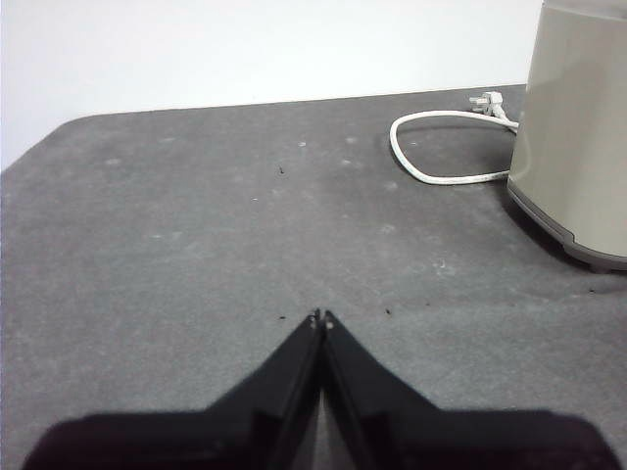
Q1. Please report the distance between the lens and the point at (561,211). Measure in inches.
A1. Approximately 12.9 in

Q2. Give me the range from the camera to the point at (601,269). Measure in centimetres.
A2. Approximately 32.6 cm

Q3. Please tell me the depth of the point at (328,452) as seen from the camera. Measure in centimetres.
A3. Approximately 22.4 cm

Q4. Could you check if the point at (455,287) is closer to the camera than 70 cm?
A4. Yep

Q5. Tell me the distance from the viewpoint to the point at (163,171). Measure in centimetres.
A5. Approximately 52.0 cm

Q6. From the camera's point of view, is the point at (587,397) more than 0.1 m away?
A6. Yep

